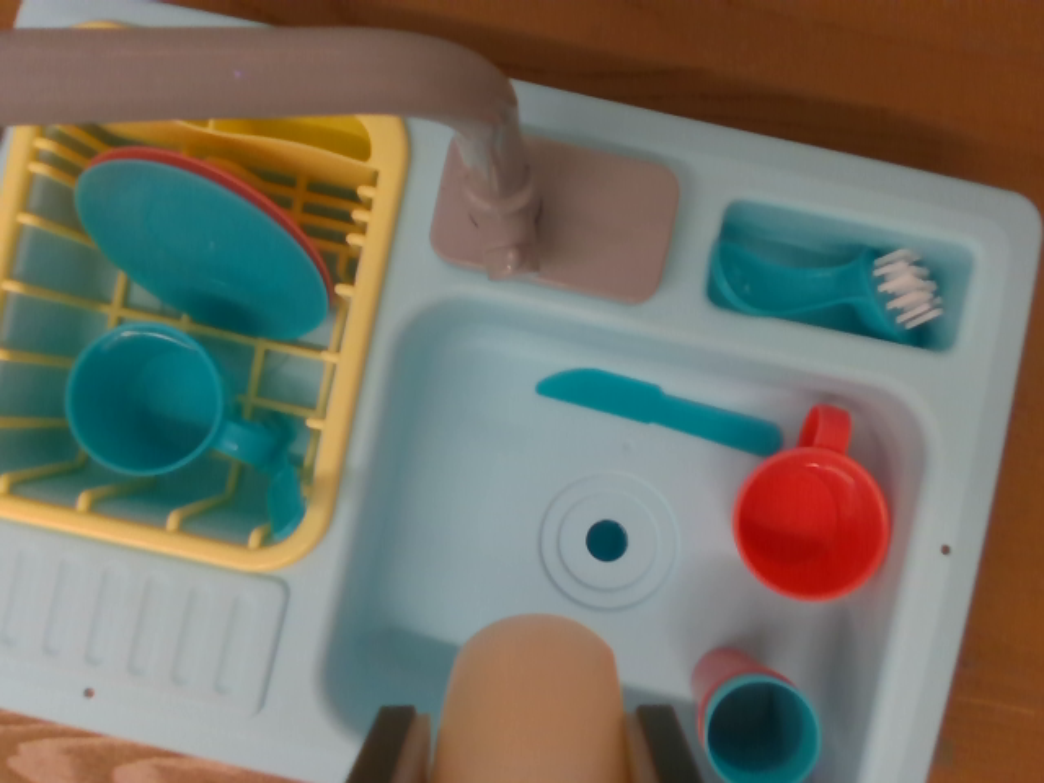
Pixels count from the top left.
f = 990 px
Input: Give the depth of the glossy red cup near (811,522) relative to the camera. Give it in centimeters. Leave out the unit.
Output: 42.3
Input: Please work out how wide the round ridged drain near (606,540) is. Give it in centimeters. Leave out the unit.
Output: 5.8
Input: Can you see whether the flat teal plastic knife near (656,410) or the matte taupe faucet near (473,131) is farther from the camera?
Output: flat teal plastic knife
